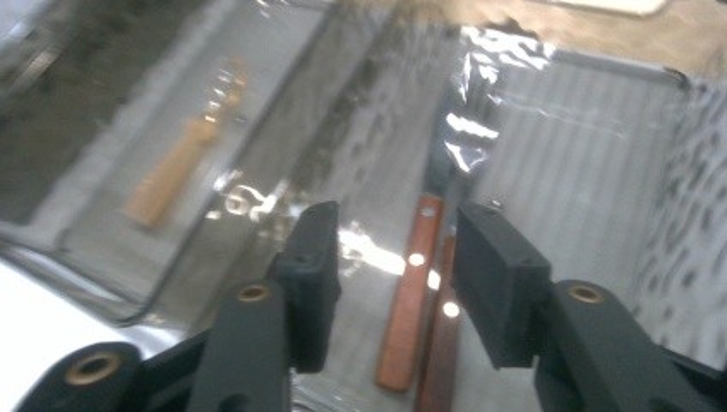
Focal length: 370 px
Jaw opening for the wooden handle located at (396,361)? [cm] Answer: 1.4 centimeters
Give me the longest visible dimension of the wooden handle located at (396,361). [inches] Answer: 3.9 inches
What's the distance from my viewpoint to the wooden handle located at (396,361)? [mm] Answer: 172 millimeters
